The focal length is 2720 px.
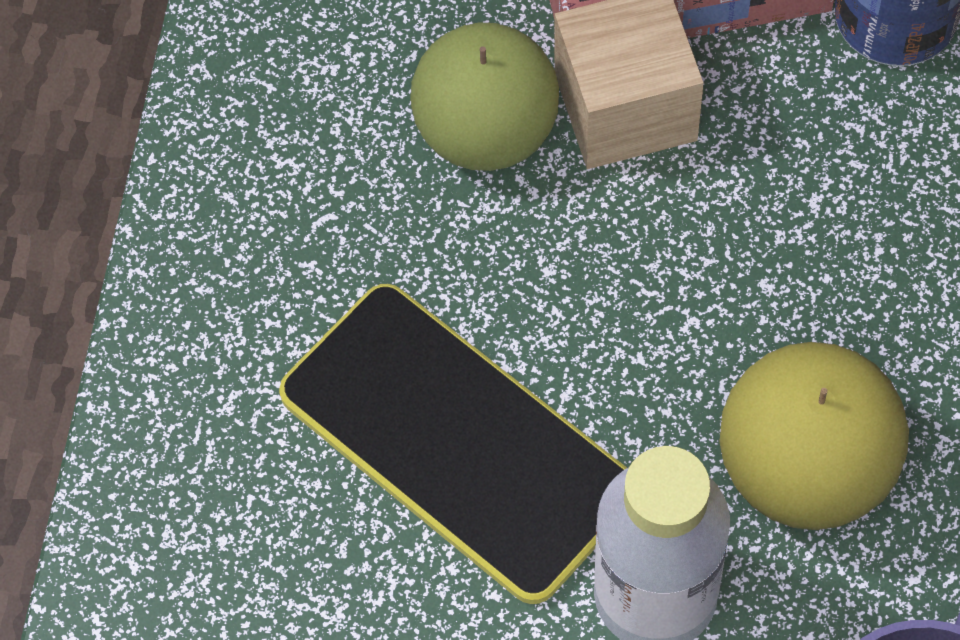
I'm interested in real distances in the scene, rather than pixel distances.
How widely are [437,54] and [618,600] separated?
0.242 metres

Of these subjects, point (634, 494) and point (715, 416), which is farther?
point (715, 416)

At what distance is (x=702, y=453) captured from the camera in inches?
42.78

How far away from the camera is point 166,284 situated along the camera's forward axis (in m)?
1.124

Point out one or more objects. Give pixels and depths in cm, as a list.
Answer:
- phone [455,441]: 108.2 cm
- block [627,78]: 110.4 cm

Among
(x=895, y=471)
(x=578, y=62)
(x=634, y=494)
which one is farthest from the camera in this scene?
(x=578, y=62)

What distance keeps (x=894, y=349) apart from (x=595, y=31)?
17.8cm

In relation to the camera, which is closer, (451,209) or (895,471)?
(895,471)

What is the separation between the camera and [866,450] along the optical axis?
102.1cm

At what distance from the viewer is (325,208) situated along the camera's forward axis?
3.731ft

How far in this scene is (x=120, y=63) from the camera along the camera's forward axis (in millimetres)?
2037

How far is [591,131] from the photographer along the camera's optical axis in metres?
1.113

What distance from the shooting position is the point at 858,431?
1.020 meters

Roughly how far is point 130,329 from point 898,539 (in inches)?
12.69

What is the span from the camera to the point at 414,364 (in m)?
1.097

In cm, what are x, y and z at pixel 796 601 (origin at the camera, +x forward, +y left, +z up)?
(105.9, -12.3, -11.0)

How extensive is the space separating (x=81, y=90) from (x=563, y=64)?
0.959m

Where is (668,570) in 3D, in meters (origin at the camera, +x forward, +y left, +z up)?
(0.978, -0.068, -0.090)
